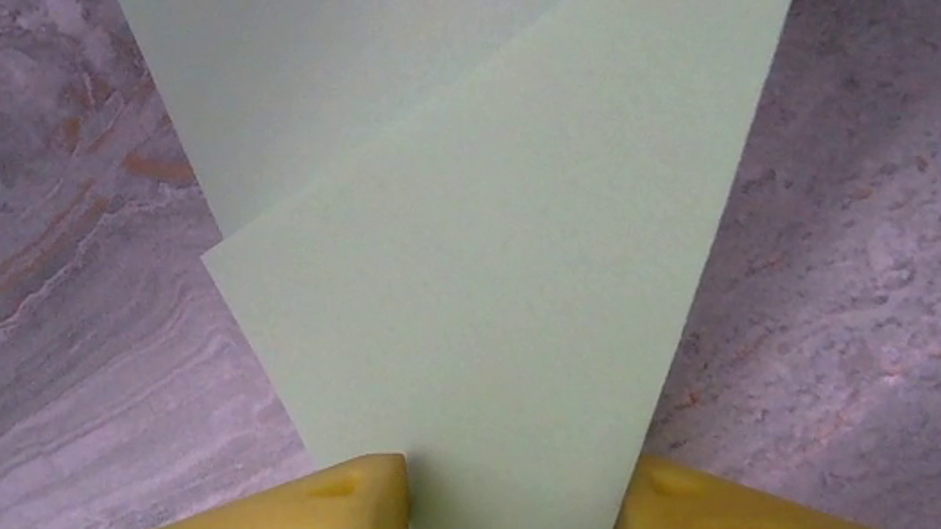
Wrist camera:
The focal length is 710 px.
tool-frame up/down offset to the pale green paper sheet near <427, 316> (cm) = 1.9 up
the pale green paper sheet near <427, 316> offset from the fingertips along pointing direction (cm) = 1.3
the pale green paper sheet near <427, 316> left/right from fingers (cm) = 1.0 left
